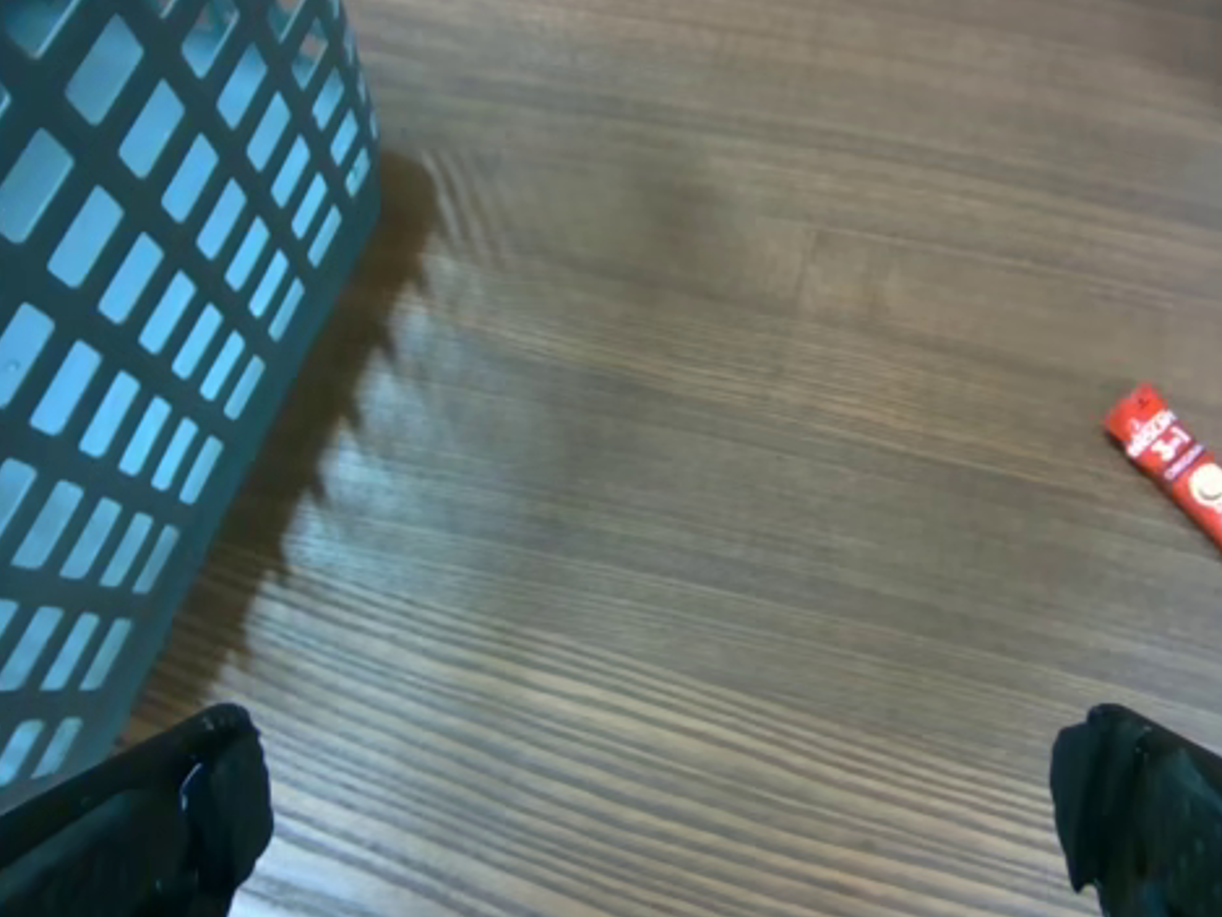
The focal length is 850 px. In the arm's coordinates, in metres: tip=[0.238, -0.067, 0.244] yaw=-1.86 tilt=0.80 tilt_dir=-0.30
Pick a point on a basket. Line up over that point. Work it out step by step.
Basket: pixel (108, 134)
Where the gripper would land: (662, 754)
Offset right in the image ≈ -0.147 m
Offset up in the image ≈ 0.150 m
Image right, in the arm's axes = (cos(yaw), sin(yaw)) = (cos(-1.86), sin(-1.86)) = (-0.285, -0.958)
Image up, in the arm's axes = (-sin(yaw), cos(yaw)) = (0.958, -0.285)
Move = offset right × image right + offset up × image up = -0.147 × (-0.285, -0.958) + 0.150 × (0.958, -0.285) = (0.186, 0.098) m
New position = tip + move = (0.238, -0.067) + (0.186, 0.098) = (0.424, 0.031) m
Length of the move = √(0.186² + 0.098²) = 0.210 m
Lined up before moving (within 0.02 m)? 0.210 ≥ 0.02, so no
